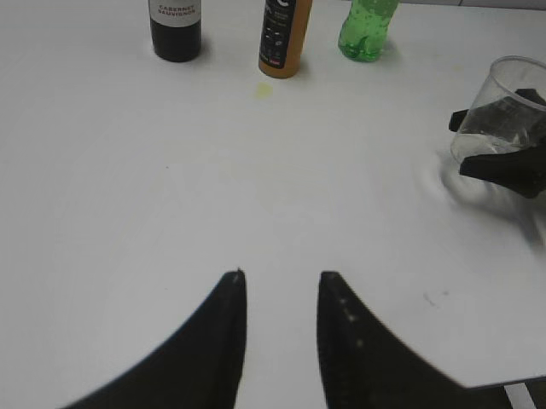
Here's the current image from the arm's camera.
Depth check: is the cup at (502, 114) in front of pixel (428, 107) from the camera's point of view? Format: JSON -> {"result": true}
What distance separates pixel (156, 250) from the camera (cm)? A rough figure will do. Format: JSON -> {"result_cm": 36}
Tell me by how much pixel (468, 31) is farther from the camera than pixel (353, 319). In cm, please. A rough figure will do. Format: JSON -> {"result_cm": 55}
